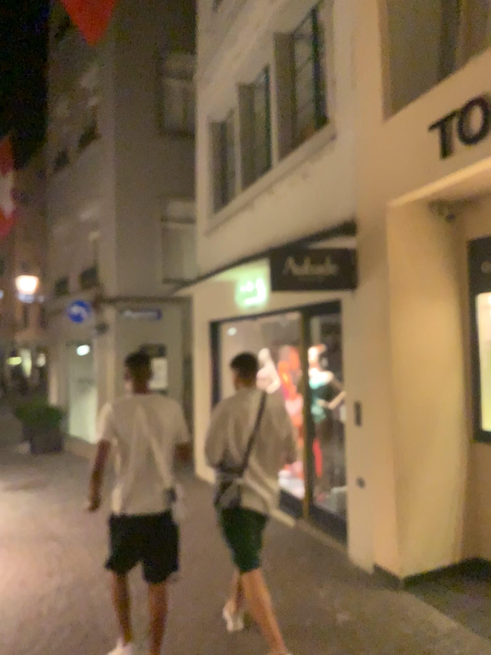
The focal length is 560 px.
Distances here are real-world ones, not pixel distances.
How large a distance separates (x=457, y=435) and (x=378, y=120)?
252 centimetres

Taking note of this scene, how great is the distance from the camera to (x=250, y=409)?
328 centimetres

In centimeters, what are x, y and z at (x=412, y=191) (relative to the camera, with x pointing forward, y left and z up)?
(393, -118, 90)

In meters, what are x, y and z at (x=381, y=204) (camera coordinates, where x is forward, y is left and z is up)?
(4.34, -1.06, 0.90)

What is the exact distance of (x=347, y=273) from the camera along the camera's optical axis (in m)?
4.65

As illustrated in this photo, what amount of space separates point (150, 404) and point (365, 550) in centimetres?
254

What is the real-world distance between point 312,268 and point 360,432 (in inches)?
56.5

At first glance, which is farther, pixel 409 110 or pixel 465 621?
pixel 409 110

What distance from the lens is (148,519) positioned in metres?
3.14

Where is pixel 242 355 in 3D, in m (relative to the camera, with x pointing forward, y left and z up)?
(3.43, 0.01, -0.22)

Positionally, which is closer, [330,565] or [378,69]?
[378,69]

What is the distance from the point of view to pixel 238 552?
320 cm

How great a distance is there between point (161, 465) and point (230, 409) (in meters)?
0.51

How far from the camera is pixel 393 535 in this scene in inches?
166

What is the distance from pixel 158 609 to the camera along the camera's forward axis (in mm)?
3166

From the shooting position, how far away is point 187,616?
3842 millimetres

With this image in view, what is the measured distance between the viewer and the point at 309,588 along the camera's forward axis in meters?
4.14

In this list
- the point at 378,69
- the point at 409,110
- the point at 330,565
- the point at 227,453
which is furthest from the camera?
the point at 330,565

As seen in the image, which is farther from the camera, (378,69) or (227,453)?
(378,69)

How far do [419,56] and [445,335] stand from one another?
221cm

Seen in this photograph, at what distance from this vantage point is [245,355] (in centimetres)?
343

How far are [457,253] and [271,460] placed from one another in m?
2.35

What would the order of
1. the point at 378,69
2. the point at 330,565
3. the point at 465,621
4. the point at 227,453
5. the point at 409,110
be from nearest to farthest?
the point at 227,453
the point at 465,621
the point at 409,110
the point at 378,69
the point at 330,565
